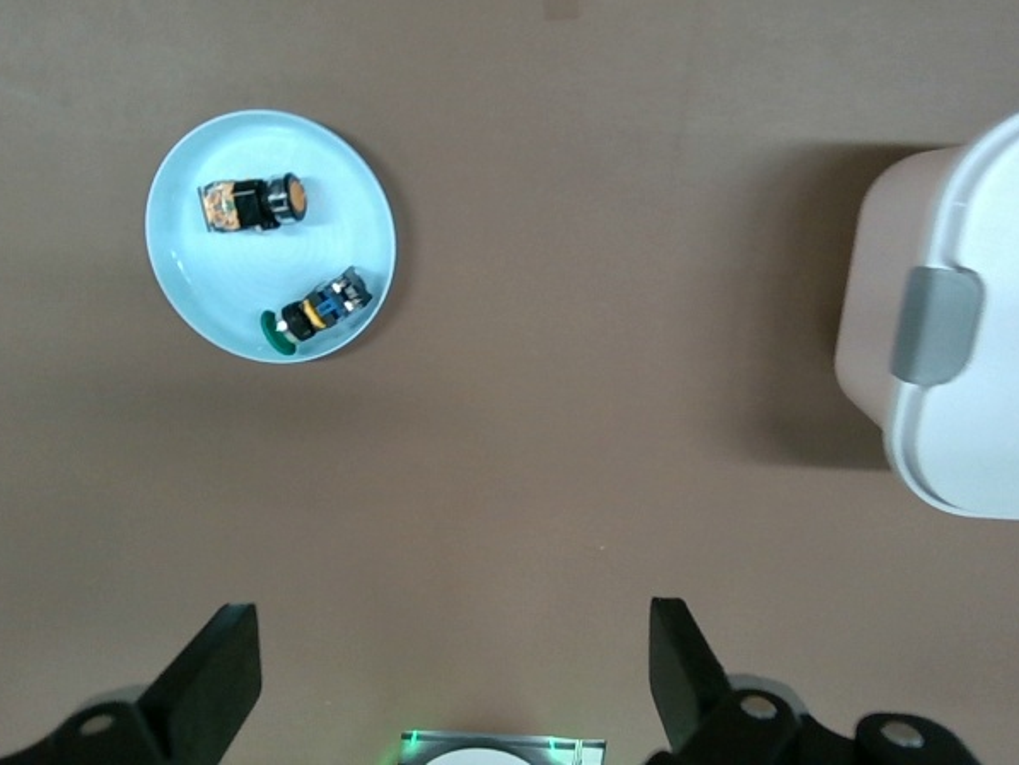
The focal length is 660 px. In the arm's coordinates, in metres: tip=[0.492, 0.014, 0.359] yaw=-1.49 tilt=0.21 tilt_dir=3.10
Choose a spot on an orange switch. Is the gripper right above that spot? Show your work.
Orange switch: pixel (256, 207)
Going straight down, the gripper lands at: (498, 304)
Offset right in the picture: about -0.168 m
Offset up in the picture: about 0.079 m
Picture right, in the arm's axes = (cos(yaw), sin(yaw)) = (cos(-1.49), sin(-1.49)) = (0.081, -0.997)
Picture up, in the arm's axes = (-sin(yaw), cos(yaw)) = (0.997, 0.081)
Move = offset right * picture right + offset up * picture up = -0.168 * (0.081, -0.997) + 0.079 * (0.997, 0.081) = (0.065, 0.174) m
New position = tip + move = (0.492, 0.014) + (0.065, 0.174) = (0.557, 0.188) m
Length of the move = sqrt(0.065^2 + 0.174^2) = 0.186 m
Lined up (within 0.02 m)? 0.186 >= 0.02, so no
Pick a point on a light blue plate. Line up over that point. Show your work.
Light blue plate: pixel (352, 202)
Going straight down, the gripper lands at: (498, 304)
Offset right in the picture: about -0.107 m
Offset up in the picture: about 0.079 m
Picture right, in the arm's axes = (cos(yaw), sin(yaw)) = (cos(-1.49), sin(-1.49)) = (0.081, -0.997)
Picture up, in the arm's axes = (-sin(yaw), cos(yaw)) = (0.997, 0.081)
Move = offset right * picture right + offset up * picture up = -0.107 * (0.081, -0.997) + 0.079 * (0.997, 0.081) = (0.070, 0.113) m
New position = tip + move = (0.492, 0.014) + (0.070, 0.113) = (0.562, 0.127) m
Length of the move = sqrt(0.070^2 + 0.113^2) = 0.133 m
Already lined up (within 0.02 m)? 0.133 >= 0.02, so no
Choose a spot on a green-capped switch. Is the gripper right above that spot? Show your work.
Green-capped switch: pixel (316, 313)
Going straight down, the gripper lands at: (498, 304)
Offset right in the picture: about -0.130 m
Offset up in the picture: about 0.004 m
Picture right, in the arm's axes = (cos(yaw), sin(yaw)) = (cos(-1.49), sin(-1.49)) = (0.081, -0.997)
Picture up, in the arm's axes = (-sin(yaw), cos(yaw)) = (0.997, 0.081)
Move = offset right * picture right + offset up * picture up = -0.130 * (0.081, -0.997) + 0.004 * (0.997, 0.081) = (-0.007, 0.130) m
New position = tip + move = (0.492, 0.014) + (-0.007, 0.130) = (0.485, 0.144) m
Length of the move = sqrt((-0.007)^2 + 0.130^2) = 0.130 m
Lined up (within 0.02 m)? 0.130 >= 0.02, so no
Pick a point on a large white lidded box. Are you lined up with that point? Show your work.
Large white lidded box: pixel (956, 338)
Going straight down, the gripper lands at: (498, 304)
Offset right in the picture: about 0.253 m
Offset up in the picture: about 0.011 m (as if seen from straight overhead; perspective puts the point's pixel below the landing spot)
Picture right, in the arm's axes = (cos(yaw), sin(yaw)) = (cos(-1.49), sin(-1.49)) = (0.081, -0.997)
Picture up, in the arm's axes = (-sin(yaw), cos(yaw)) = (0.997, 0.081)
Move = offset right * picture right + offset up * picture up = 0.253 * (0.081, -0.997) + 0.011 * (0.997, 0.081) = (0.031, -0.251) m
New position = tip + move = (0.492, 0.014) + (0.031, -0.251) = (0.523, -0.237) m
Length of the move = sqrt(0.031^2 + (-0.251)^2) = 0.253 m
Lined up (within 0.02 m)? 0.253 >= 0.02, so no
